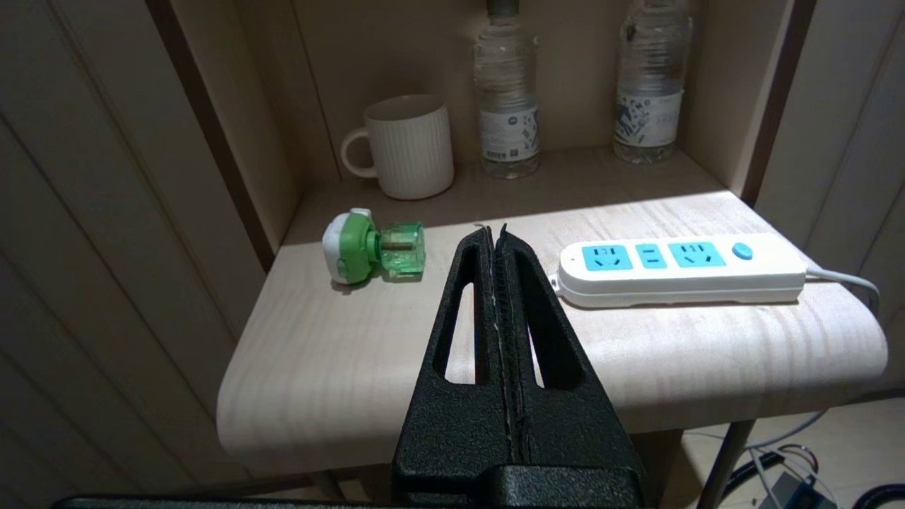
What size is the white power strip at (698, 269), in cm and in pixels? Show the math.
True size ≈ 17.9 cm
Edges: (557, 274), (811, 266)
Size in pixels = √((811 - 557)² + (274 - 266)²) = 254 px
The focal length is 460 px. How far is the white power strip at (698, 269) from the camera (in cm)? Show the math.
Depth = focal length · true size / size in pixels = 460 · 17.9 / 254 = 32.4 cm
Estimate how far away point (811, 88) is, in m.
0.675
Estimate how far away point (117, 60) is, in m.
0.442
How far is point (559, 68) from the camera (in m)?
0.512
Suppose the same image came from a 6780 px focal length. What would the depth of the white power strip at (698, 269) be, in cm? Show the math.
Depth = focal length · true size / size in pixels = 6780 · 17.9 / 254 = 477.8 cm
